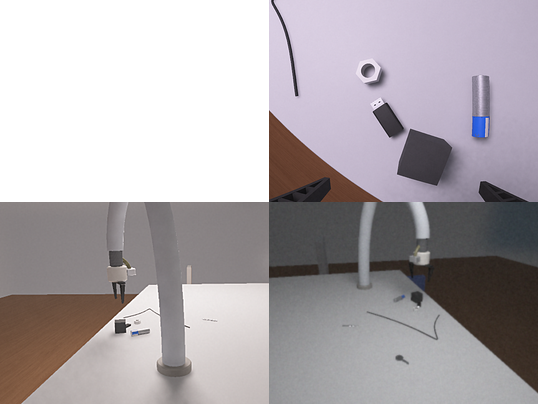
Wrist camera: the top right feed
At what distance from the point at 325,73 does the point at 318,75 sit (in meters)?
0.011

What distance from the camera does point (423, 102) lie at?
20.8cm

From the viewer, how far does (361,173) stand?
0.684 feet

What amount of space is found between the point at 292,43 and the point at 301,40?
0.053 feet

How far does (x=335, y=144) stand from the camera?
8.26 inches

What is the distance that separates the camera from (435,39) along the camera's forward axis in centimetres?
20.9

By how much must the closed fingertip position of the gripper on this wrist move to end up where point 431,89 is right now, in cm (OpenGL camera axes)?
(3.2, 6.4, -11.6)

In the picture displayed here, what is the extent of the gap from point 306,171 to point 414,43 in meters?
1.151

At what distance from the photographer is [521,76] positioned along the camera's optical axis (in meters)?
0.205

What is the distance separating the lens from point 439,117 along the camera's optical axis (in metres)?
0.207

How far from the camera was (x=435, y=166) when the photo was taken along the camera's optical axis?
16.4cm

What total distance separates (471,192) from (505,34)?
0.218 metres

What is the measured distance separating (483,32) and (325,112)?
23.0 centimetres

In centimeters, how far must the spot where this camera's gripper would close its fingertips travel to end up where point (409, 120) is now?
11.9

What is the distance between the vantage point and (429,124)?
20.7 cm

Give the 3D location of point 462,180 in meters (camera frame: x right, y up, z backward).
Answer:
(0.075, -0.101, -0.205)

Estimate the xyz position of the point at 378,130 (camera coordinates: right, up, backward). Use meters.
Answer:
(-0.030, -0.035, -0.209)

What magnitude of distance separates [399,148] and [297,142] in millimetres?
1065

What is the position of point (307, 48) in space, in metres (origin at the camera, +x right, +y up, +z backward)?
(-0.130, 0.072, -0.213)

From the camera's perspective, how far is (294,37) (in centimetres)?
21.4
